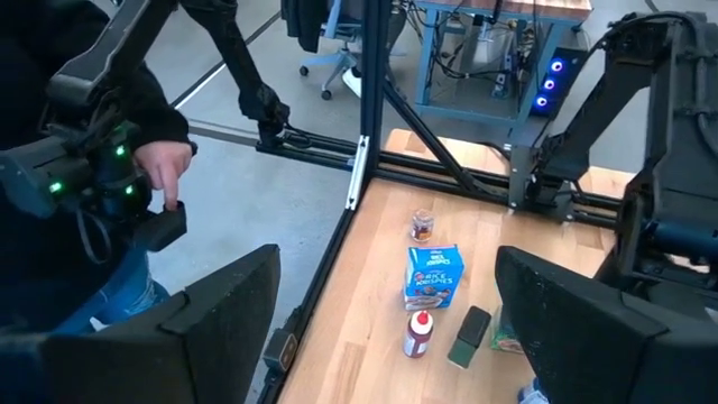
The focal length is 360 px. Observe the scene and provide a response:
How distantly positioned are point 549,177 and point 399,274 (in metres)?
0.339

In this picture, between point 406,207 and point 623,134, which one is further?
point 623,134

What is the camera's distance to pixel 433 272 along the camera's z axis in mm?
528

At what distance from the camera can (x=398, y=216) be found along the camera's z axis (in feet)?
2.443

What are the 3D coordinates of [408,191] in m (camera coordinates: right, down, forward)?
(0.112, -0.017, 0.792)

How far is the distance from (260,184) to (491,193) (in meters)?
1.474

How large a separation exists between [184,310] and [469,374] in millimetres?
562

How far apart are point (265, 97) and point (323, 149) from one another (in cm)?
19.8

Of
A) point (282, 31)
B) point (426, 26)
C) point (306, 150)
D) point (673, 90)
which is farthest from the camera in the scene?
point (282, 31)

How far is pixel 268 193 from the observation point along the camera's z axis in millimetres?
1942

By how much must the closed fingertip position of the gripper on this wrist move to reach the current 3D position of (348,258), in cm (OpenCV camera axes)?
(-2.7, 9.1, 56.5)

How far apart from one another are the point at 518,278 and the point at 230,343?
0.231ft

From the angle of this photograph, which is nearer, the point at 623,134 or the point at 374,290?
the point at 374,290

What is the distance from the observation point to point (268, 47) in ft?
10.136

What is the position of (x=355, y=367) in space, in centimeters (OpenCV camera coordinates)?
(-0.3, 25.1, 54.1)

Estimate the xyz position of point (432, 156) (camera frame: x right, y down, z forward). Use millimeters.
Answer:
(180, -102, 871)

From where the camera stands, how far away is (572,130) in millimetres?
576

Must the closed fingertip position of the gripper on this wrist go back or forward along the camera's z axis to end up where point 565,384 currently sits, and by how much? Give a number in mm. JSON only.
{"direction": "back", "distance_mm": 32}

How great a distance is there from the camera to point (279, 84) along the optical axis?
268.3 cm

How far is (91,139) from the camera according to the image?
14.05 inches

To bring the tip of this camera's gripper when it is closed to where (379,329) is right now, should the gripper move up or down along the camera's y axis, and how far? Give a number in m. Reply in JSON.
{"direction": "down", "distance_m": 0.189}

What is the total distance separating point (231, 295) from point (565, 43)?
251.1 cm

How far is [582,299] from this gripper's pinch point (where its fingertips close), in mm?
51

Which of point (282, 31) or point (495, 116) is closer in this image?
point (495, 116)

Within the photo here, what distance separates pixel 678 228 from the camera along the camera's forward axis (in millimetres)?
278

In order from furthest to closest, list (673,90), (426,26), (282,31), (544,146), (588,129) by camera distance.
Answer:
(282,31)
(426,26)
(544,146)
(588,129)
(673,90)

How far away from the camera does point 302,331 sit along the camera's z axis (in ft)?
1.891
